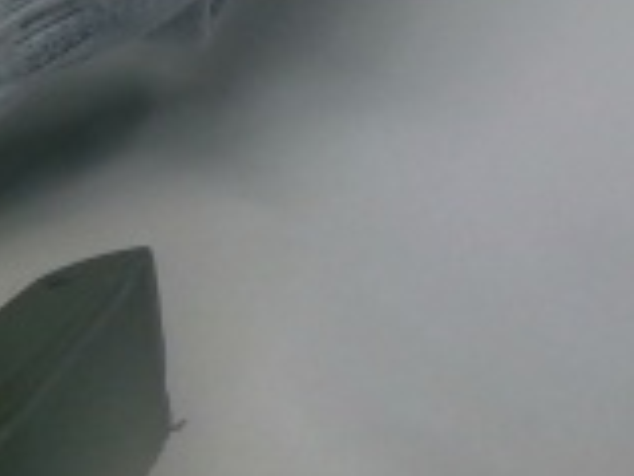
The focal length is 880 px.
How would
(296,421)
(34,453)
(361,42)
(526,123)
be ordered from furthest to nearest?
(361,42) → (526,123) → (296,421) → (34,453)

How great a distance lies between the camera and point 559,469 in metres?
0.154

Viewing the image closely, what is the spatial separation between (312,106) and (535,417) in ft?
0.376

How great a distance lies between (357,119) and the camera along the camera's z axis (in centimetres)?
23.6

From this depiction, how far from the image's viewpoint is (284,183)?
0.223 meters

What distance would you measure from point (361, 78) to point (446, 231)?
2.62 inches

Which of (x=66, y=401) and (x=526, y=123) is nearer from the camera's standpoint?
(x=66, y=401)

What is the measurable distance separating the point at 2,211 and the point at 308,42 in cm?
9.7

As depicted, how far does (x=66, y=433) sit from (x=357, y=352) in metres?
0.109

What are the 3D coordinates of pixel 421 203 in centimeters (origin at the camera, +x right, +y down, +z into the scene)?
(2.6, -0.8, 20.9)

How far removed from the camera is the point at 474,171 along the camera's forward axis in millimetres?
213

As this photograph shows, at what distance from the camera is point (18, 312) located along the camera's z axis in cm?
8.7

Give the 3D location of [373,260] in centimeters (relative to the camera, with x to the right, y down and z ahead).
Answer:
(1.3, 0.5, 19.9)

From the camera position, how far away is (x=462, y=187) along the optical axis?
21.0cm

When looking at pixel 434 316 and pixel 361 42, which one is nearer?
pixel 434 316

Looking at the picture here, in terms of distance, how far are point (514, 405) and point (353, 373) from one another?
0.110ft

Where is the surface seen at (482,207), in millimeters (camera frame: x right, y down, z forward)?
(39, -7, 204)

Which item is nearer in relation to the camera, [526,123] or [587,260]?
[587,260]

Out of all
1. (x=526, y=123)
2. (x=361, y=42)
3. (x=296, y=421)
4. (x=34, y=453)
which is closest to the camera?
(x=34, y=453)

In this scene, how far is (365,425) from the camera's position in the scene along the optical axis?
17.0 centimetres

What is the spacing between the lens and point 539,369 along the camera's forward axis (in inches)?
6.69

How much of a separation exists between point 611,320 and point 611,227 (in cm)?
2.7

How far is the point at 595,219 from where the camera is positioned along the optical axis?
19.4 centimetres
